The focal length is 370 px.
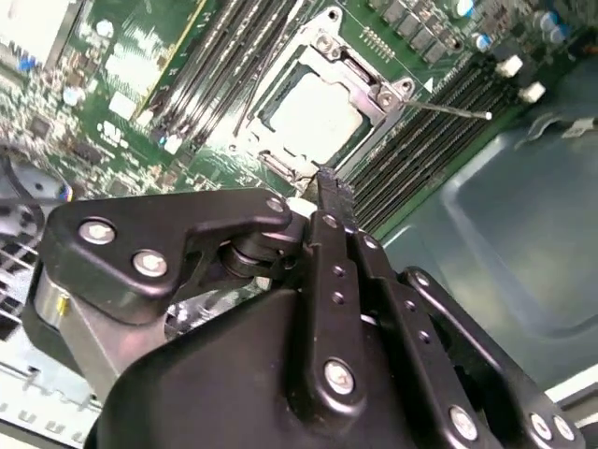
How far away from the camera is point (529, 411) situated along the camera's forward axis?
0.080 meters

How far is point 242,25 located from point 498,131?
0.525 ft

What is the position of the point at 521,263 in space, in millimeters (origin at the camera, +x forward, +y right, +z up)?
(161, 98, -18)

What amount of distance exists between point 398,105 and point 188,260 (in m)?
0.167

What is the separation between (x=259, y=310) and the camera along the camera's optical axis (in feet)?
0.259

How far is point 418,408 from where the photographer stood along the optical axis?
68 mm

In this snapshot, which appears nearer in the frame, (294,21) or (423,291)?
(423,291)

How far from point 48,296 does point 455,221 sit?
7.89 inches

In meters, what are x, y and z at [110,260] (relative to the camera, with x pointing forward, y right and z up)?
(0.066, -0.034, -0.007)

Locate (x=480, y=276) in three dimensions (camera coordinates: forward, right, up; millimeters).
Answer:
(175, 87, -26)

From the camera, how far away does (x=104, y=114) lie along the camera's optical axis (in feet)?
0.738

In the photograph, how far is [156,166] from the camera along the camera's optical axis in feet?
0.790

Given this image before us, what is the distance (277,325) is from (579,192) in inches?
6.06

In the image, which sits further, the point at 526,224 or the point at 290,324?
the point at 526,224

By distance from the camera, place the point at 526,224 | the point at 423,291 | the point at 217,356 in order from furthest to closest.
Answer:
the point at 526,224, the point at 423,291, the point at 217,356

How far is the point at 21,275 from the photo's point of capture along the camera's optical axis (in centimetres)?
25.4

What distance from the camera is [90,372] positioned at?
0.068m

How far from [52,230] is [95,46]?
0.604 feet

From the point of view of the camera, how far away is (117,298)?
0.217ft

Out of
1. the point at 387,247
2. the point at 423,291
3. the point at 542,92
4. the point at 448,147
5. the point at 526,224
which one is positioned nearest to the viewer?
the point at 423,291

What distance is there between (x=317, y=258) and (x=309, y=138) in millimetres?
139

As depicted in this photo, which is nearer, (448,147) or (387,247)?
(448,147)

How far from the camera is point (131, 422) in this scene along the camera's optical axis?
50 mm
